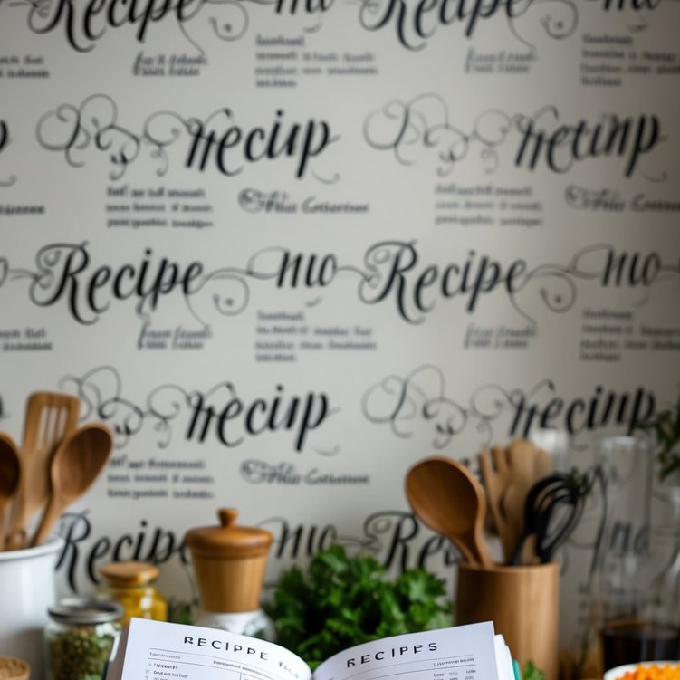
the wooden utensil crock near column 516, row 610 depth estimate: 1.37 m
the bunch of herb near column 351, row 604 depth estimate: 1.39 m
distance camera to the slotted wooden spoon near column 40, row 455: 1.43 m
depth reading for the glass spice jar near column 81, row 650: 1.34 m
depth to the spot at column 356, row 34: 1.48 m
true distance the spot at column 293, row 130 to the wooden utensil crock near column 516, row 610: 0.51 m
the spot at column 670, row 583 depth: 1.41 m
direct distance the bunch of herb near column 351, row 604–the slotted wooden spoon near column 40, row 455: 0.32 m
